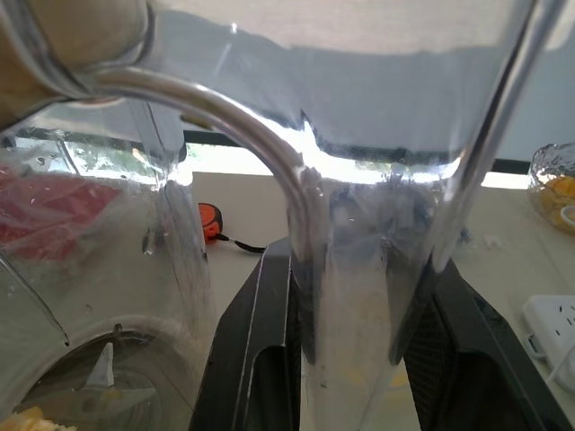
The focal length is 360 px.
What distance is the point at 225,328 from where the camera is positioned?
6.1 centimetres

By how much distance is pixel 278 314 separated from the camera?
64mm

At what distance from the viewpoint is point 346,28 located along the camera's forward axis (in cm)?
11.0

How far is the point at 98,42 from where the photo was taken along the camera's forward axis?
65mm

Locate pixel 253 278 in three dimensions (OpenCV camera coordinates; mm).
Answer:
(-6, 13, 73)

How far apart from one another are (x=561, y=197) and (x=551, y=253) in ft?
0.283

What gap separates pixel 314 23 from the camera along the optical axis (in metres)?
0.104

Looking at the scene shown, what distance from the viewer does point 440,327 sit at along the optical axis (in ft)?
0.208

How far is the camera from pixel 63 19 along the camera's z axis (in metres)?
0.064

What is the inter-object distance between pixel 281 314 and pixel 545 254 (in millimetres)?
499

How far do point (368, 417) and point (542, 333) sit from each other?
32.2cm

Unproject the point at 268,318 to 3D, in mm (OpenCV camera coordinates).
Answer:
(-3, 18, 63)

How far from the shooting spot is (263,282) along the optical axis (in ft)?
0.228

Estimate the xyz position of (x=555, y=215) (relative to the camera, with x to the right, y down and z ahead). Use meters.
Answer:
(0.364, 0.001, 0.470)

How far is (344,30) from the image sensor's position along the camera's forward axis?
0.110 metres

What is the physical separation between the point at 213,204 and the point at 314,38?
389mm
